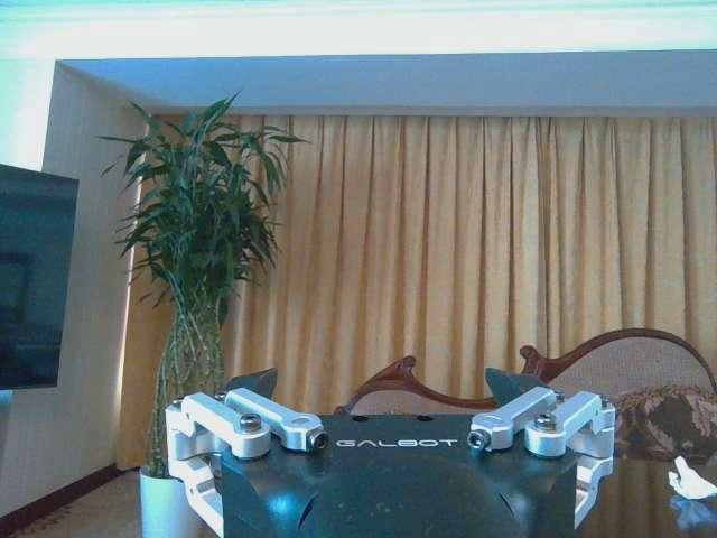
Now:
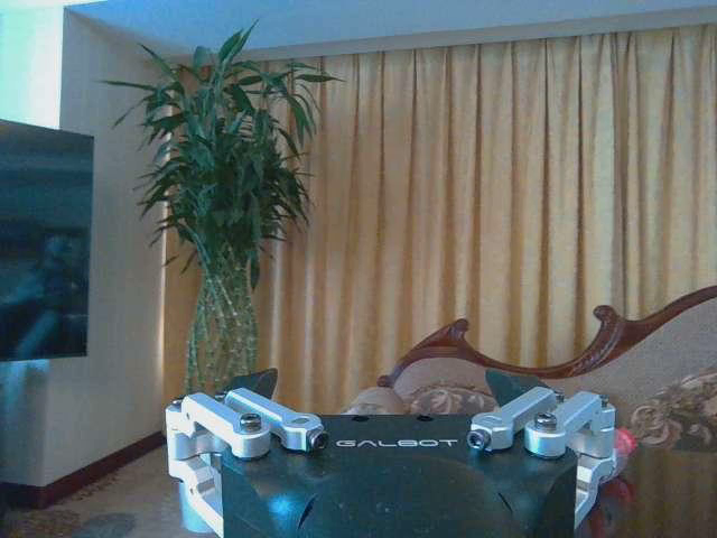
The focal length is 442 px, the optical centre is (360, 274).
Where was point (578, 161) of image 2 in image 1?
[510, 221]
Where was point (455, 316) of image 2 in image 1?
[404, 353]
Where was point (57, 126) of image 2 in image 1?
[40, 168]
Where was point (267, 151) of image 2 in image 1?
[241, 202]
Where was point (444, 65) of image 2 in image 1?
[398, 131]
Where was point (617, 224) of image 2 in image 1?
[542, 276]
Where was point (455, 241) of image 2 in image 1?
[405, 285]
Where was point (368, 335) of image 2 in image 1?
[324, 369]
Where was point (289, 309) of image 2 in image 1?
[251, 344]
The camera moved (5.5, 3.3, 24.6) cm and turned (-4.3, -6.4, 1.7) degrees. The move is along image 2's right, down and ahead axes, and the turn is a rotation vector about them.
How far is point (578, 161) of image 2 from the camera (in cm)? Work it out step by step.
Same point in image 1: (510, 221)
Lens distortion: small
Without the rotation = (510, 221) rotated by (4.3, 6.4, -1.7) degrees = (568, 178)
Shift in y = 178 − 161 = 17 px
Pixels from centre = 178 − 274 = -96 px
Depth = (focal length × move down − pixels from centre × move ahead) / shift = (442 × 3.3 − (-96) × 24.6) / 17 = (1458.6 − (-2361.6)) / 17 = 3820.2 / 17 = 224.7 cm
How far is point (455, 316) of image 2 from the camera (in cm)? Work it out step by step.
Same point in image 1: (404, 353)
Lens distortion: small
Without the rotation = (404, 353) rotated by (4.3, 6.4, -1.7) degrees = (456, 318)
Shift in y = 318 − 316 = 2 px, too small to triangulate
Depth ≈ 235.5 cm
